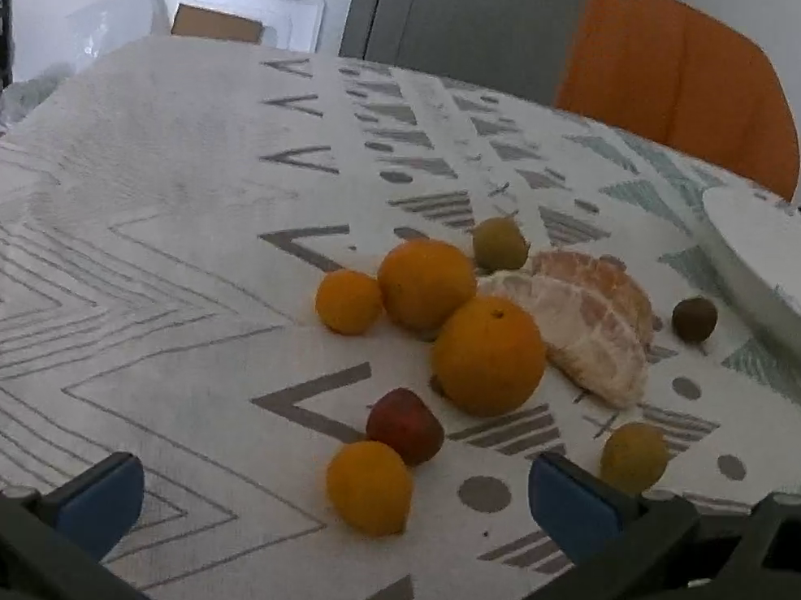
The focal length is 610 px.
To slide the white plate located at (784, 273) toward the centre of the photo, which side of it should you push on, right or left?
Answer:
right
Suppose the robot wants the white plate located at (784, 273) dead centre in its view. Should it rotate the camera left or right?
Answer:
right
